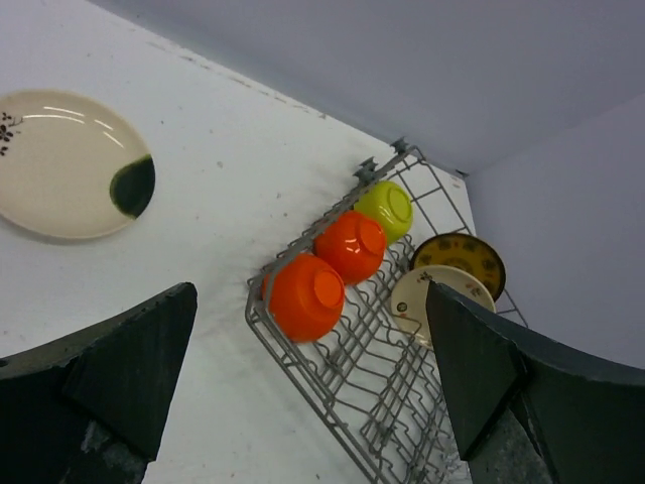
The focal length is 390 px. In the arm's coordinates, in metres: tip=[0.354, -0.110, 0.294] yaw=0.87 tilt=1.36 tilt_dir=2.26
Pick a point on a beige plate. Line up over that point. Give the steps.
Beige plate: at (77, 168)
Spot straight below the gripper: (109, 380)
Offset right in the image ≈ -0.073 m
Offset up in the image ≈ 0.190 m
Image right, in the arm's axes = (cos(yaw), sin(yaw)) = (cos(0.87), sin(0.87)) = (0.645, 0.764)
Image up, in the arm's axes = (-sin(yaw), cos(yaw)) = (-0.764, 0.645)
Move = offset right * image right + offset up * image up = -0.073 * (0.645, 0.764) + 0.190 * (-0.764, 0.645) = (-0.192, 0.067) m
Goal = tip + move = (0.354, -0.110) + (-0.192, 0.067) = (0.162, -0.043) m
Distance to move = sqrt((-0.192)^2 + 0.067^2) = 0.203 m
Lined up before the move (within 0.02 m)? 0.203 >= 0.02, so no
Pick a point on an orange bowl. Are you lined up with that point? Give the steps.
Orange bowl: at (307, 294)
Spot straight below the gripper: (109, 380)
Offset right in the image ≈ 0.170 m
Offset up in the image ≈ 0.100 m
Image right, in the arm's axes = (cos(yaw), sin(yaw)) = (cos(0.87), sin(0.87)) = (0.645, 0.764)
Image up, in the arm's axes = (-sin(yaw), cos(yaw)) = (-0.764, 0.645)
Move = offset right * image right + offset up * image up = 0.170 * (0.645, 0.764) + 0.100 * (-0.764, 0.645) = (0.033, 0.194) m
Goal = tip + move = (0.354, -0.110) + (0.033, 0.194) = (0.387, 0.084) m
Distance to move = sqrt(0.033^2 + 0.194^2) = 0.197 m
Lined up (within 0.02 m)? 0.197 >= 0.02, so no
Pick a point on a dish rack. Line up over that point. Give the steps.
Dish rack: at (370, 382)
Spot straight below the gripper: (109, 380)
Offset right in the image ≈ 0.327 m
Offset up in the image ≈ 0.023 m
Image right, in the arm's axes = (cos(yaw), sin(yaw)) = (cos(0.87), sin(0.87)) = (0.645, 0.764)
Image up, in the arm's axes = (-sin(yaw), cos(yaw)) = (-0.764, 0.645)
Move = offset right * image right + offset up * image up = 0.327 * (0.645, 0.764) + 0.023 * (-0.764, 0.645) = (0.193, 0.265) m
Goal = tip + move = (0.354, -0.110) + (0.193, 0.265) = (0.547, 0.155) m
Distance to move = sqrt(0.193^2 + 0.265^2) = 0.328 m
Lined up before the move (within 0.02 m)? 0.328 >= 0.02, so no
